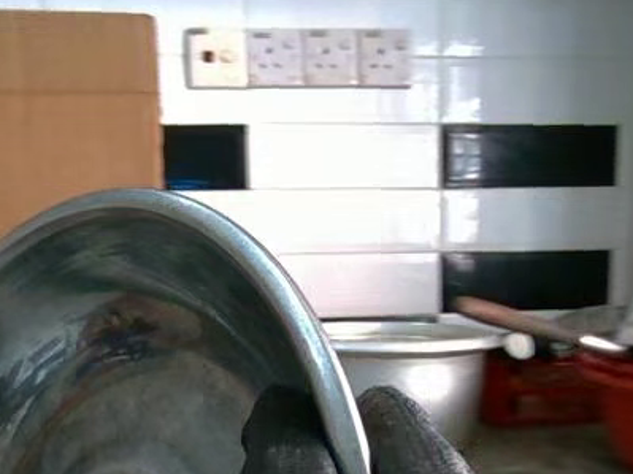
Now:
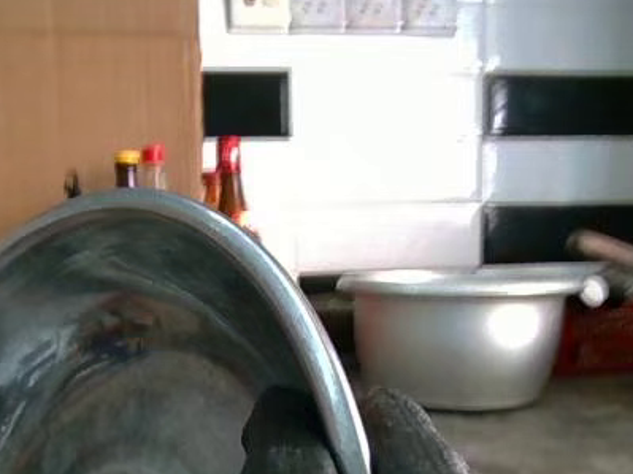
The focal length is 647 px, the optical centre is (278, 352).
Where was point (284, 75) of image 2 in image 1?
[242, 129]
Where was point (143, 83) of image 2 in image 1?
[105, 137]
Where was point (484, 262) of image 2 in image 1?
[443, 310]
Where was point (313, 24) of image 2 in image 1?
[270, 80]
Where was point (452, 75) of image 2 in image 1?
[408, 127]
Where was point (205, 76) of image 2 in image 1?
[165, 130]
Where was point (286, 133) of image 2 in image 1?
[244, 185]
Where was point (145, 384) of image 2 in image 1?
moved
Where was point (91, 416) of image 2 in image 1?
moved
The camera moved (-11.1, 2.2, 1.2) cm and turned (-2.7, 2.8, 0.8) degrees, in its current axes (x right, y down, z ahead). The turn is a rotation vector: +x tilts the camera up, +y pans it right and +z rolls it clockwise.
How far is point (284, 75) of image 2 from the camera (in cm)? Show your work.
Match in image 1: (242, 129)
Lens distortion: small
Without the rotation = (242, 129) rotated by (2.7, -2.8, -0.8) degrees = (206, 94)
Shift in x = 206 - 284 = -78 px
Pixels from centre = 206 - 278 = -72 px
Depth = (focal length * move right - pixels from centre * move ahead) / shift = (647 * (-11.1) - (-72) * 1.2) / (-78) = (-7181.7 - (-86.4)) / (-78) = -7095.3 / (-78) = 91.0 cm
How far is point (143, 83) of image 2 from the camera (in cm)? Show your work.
Match in image 1: (105, 137)
Lens distortion: small
Without the rotation = (105, 137) rotated by (2.7, -2.8, -0.8) degrees = (64, 102)
Shift in x = 64 - 143 = -79 px
Pixels from centre = 64 - 278 = -214 px
Depth = (focal length * move right - pixels from centre * move ahead) / shift = (647 * (-11.1) - (-214) * 1.2) / (-79) = (-7181.7 - (-256.8)) / (-79) = -6924.9 / (-79) = 87.7 cm
